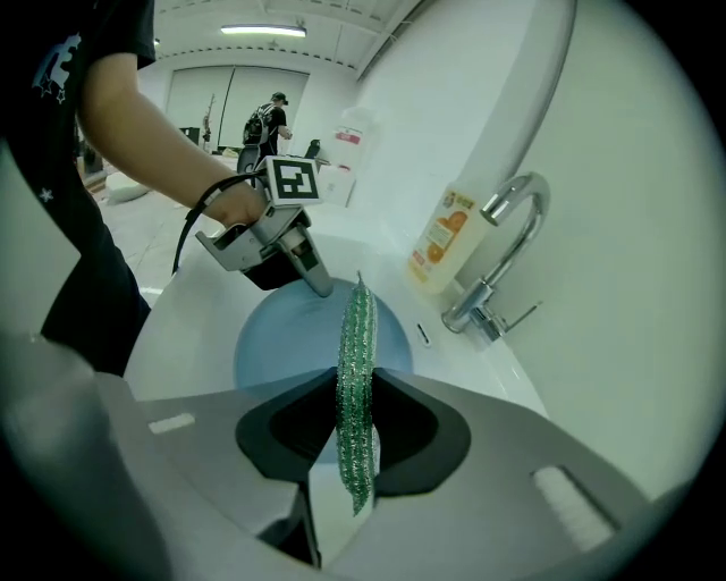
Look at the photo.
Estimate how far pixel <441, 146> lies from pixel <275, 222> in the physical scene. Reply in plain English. Between pixel <275, 222> and pixel <441, 146>, the distance is 535 mm.
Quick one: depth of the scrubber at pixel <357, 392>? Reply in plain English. The scrubber at pixel <357, 392> is at a depth of 90 mm.
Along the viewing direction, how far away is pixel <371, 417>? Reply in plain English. The camera is separated from pixel <371, 417> by 87 mm.
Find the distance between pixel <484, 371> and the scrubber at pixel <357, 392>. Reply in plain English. Pixel <484, 371> and the scrubber at pixel <357, 392> sit about 263 mm from each other.
